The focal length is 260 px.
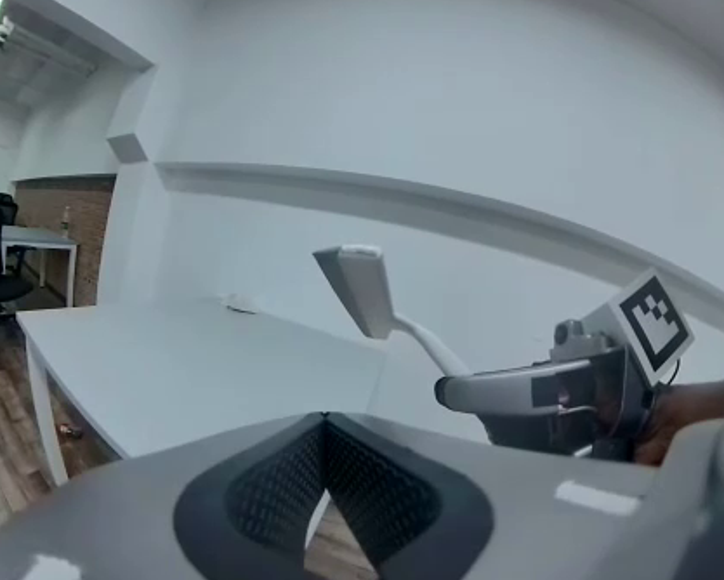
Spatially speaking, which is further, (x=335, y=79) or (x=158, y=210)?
(x=158, y=210)

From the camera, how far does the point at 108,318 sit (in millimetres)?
646

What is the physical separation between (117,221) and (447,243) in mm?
2096

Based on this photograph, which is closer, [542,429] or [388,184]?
[542,429]

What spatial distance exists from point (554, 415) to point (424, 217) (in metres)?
1.112

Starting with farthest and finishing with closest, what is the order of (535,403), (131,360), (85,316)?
(85,316) > (131,360) > (535,403)

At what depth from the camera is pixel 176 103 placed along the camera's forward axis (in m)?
1.279

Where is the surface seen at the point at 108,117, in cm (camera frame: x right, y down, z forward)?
(-234.7, -169.1, 154.6)

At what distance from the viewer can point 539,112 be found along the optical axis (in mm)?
922

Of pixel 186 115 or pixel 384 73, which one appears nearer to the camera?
pixel 384 73

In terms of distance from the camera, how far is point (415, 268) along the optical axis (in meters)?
1.184

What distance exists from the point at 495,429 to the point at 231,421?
18.55 inches

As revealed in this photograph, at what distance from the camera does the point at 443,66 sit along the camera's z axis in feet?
3.240

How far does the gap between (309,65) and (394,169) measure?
77.6 centimetres

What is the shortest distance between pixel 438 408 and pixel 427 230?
0.821 metres

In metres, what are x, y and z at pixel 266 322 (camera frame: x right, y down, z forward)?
(-0.446, 0.152, 1.174)

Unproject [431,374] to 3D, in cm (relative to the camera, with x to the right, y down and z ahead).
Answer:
(32.1, 38.2, 116.8)

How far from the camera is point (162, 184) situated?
4.669 feet

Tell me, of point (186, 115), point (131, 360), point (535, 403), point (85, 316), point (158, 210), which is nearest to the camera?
point (535, 403)

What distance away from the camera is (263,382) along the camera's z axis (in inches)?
25.00

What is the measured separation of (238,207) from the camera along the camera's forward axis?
1354mm

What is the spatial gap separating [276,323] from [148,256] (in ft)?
3.759

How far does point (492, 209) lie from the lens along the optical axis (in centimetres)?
108.7
